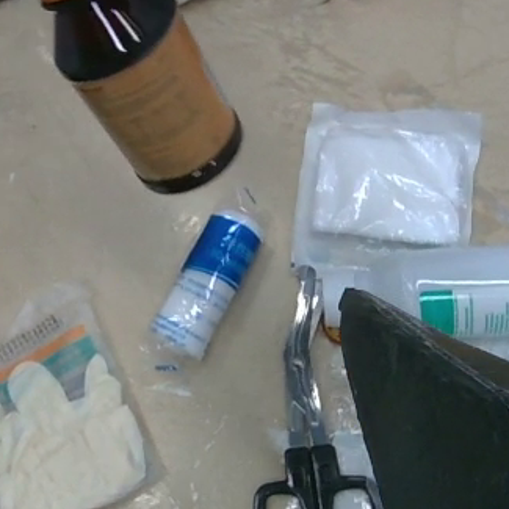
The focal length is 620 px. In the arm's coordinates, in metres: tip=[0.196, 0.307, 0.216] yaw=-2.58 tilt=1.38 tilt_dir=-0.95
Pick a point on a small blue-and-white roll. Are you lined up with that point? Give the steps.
Small blue-and-white roll: pixel (209, 282)
Going straight down, the gripper lands at: (279, 438)
Offset right in the picture ≈ -0.026 m
Offset up in the picture ≈ 0.077 m
Picture right, in the arm's axes = (cos(yaw), sin(yaw)) = (cos(-2.58), sin(-2.58)) = (-0.846, -0.533)
Picture up, in the arm's axes = (-sin(yaw), cos(yaw)) = (0.533, -0.846)
Move = offset right × picture right + offset up × picture up = -0.026 × (-0.846, -0.533) + 0.077 × (0.533, -0.846) = (0.063, -0.051) m
Goal = tip + move = (0.196, 0.307) + (0.063, -0.051) = (0.259, 0.256) m
Length of the move = √(0.063² + (-0.051)²) = 0.081 m
Lined up (within 0.02 m)? 0.081 ≥ 0.02, so no
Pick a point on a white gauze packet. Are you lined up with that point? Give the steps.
White gauze packet: pixel (387, 180)
Going straight down, the gripper lands at: (279, 438)
Offset right in the picture ≈ 0.073 m
Offset up in the picture ≈ 0.128 m
Picture right, in the arm's axes = (cos(yaw), sin(yaw)) = (cos(-2.58), sin(-2.58)) = (-0.846, -0.533)
Picture up, in the arm's axes = (-sin(yaw), cos(yaw)) = (0.533, -0.846)
Move = offset right × picture right + offset up × picture up = 0.073 × (-0.846, -0.533) + 0.128 × (0.533, -0.846) = (0.006, -0.147) m
Goal = tip + move = (0.196, 0.307) + (0.006, -0.147) = (0.202, 0.160) m
Length of the move = √(0.006² + (-0.147)²) = 0.147 m
Lined up (within 0.02 m)? 0.147 ≥ 0.02, so no
